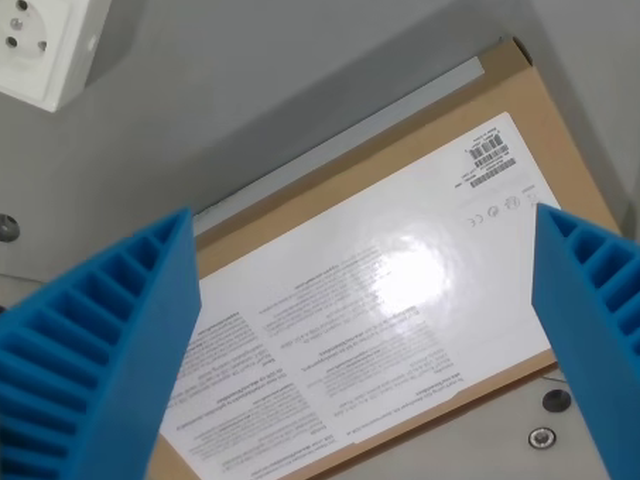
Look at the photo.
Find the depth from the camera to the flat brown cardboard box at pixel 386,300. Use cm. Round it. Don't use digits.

Forty-four centimetres.

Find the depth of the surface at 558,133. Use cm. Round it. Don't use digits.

Forty centimetres.

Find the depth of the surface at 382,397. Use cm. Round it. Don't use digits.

Forty-six centimetres.

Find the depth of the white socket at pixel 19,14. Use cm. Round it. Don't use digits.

Forty-one centimetres.

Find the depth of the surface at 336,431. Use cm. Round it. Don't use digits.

Forty-eight centimetres.

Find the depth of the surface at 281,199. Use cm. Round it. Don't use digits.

Forty-three centimetres.

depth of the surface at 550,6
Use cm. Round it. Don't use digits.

Forty-three centimetres.

